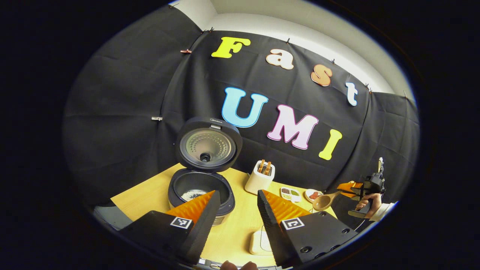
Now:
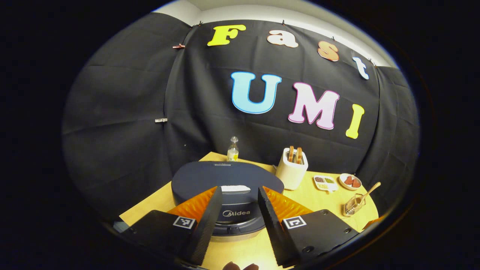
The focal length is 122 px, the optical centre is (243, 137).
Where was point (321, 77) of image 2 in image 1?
[306, 101]
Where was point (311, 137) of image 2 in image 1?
[285, 154]
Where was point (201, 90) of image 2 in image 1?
[196, 98]
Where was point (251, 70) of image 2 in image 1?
[243, 88]
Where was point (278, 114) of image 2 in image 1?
[258, 130]
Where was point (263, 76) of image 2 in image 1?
[252, 95]
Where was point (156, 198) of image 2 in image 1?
[146, 186]
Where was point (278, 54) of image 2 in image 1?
[272, 74]
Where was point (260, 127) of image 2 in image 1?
[241, 139]
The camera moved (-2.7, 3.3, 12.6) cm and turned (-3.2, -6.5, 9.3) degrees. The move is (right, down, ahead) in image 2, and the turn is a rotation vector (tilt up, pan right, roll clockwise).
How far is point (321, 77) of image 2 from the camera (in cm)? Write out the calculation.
In image 1: (306, 101)
Lens distortion: too large to triangulate
Depth ≈ 61.1 cm
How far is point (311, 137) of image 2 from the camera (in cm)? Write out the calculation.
In image 1: (285, 154)
Lens distortion: too large to triangulate
Depth ≈ 73.4 cm
